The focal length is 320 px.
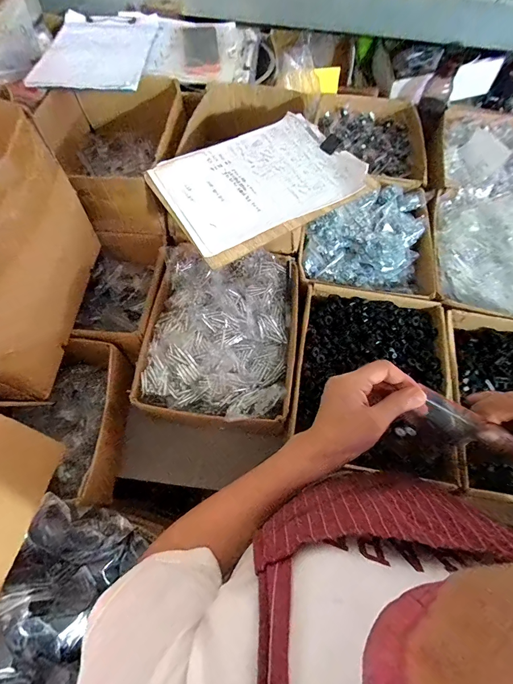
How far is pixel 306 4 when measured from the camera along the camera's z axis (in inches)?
29.17

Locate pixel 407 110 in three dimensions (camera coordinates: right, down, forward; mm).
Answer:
(408, -625, 878)

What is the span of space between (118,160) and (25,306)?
0.532 metres

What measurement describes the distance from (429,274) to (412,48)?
74.6cm

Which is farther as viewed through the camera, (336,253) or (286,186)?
(336,253)

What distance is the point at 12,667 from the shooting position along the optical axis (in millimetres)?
328

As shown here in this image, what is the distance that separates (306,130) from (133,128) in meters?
0.435

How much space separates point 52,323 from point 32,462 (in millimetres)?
187

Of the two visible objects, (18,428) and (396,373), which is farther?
(18,428)

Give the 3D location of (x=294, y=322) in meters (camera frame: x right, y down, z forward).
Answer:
(0.068, -0.034, 0.577)

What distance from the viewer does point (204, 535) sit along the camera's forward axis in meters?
0.334

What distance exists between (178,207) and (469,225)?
59.4cm

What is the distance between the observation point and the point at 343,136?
91.1 centimetres

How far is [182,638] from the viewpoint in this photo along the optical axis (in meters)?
0.194

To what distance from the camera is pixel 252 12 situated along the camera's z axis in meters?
0.762

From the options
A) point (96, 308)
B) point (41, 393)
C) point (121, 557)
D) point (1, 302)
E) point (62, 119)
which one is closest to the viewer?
point (1, 302)

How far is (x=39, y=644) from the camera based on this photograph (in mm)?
358

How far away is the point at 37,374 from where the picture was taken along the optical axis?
0.450 meters

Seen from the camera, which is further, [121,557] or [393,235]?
[393,235]

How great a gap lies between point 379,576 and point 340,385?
0.162 meters

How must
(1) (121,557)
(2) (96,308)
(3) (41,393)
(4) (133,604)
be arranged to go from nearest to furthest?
(4) (133,604), (1) (121,557), (3) (41,393), (2) (96,308)

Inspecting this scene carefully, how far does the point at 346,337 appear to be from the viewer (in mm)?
574

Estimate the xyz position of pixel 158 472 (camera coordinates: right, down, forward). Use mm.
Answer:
(-174, 232, 576)
